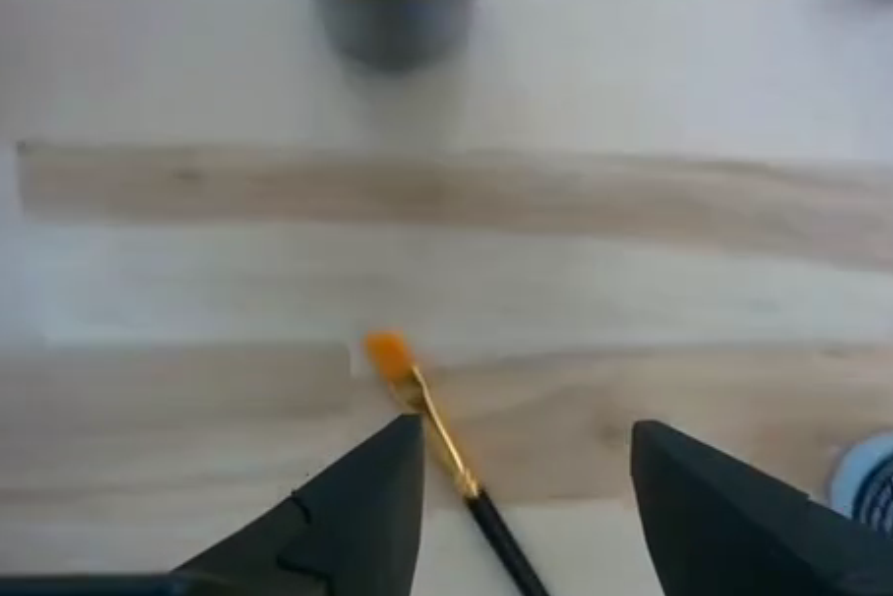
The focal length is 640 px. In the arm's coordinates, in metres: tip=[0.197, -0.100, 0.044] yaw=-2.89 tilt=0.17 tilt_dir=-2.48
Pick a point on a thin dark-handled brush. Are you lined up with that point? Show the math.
Thin dark-handled brush: pixel (451, 455)
Where the gripper would land: (484, 360)
Gap right in the picture ≈ -0.008 m
Gap up in the picture ≈ -0.024 m
Picture right, in the arm's axes = (cos(yaw), sin(yaw)) = (cos(-2.89), sin(-2.89)) = (-0.969, -0.249)
Picture up, in the arm's axes = (-sin(yaw), cos(yaw)) = (0.249, -0.969)
Move = gap right × picture right + gap up × picture up = -0.008 × (-0.969, -0.249) + (-0.024) × (0.249, -0.969) = (0.002, 0.025) m
Goal = tip + move = (0.197, -0.100) + (0.002, 0.025) = (0.199, -0.075) m
Distance to move = √(0.002² + 0.025²) = 0.025 m
Lined up (within 0.02 m)? 0.025 ≥ 0.02, so no
